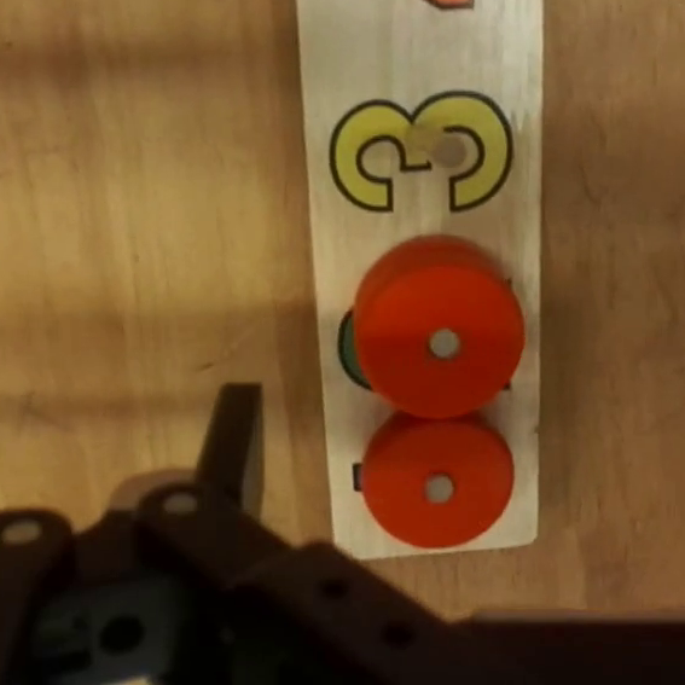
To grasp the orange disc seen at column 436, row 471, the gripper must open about 37 millimeters.
